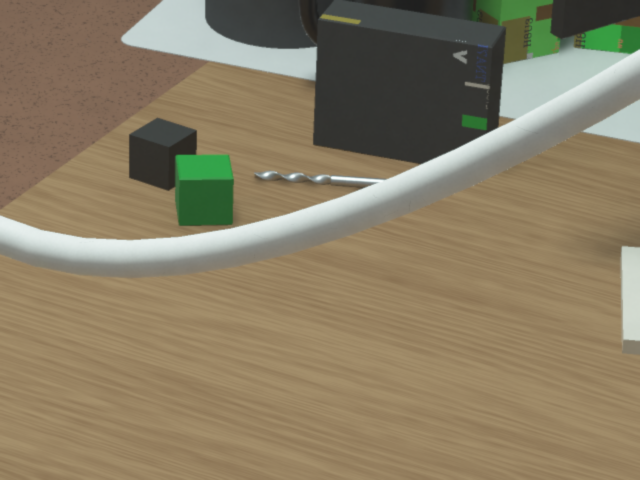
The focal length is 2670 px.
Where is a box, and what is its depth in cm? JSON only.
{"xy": [404, 81], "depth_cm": 133.7}
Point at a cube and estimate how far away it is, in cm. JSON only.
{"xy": [159, 151], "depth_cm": 131.2}
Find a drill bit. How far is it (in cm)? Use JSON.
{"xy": [321, 179], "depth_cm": 132.9}
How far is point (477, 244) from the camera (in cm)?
128.1
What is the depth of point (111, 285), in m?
1.232
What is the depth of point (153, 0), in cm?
349.9
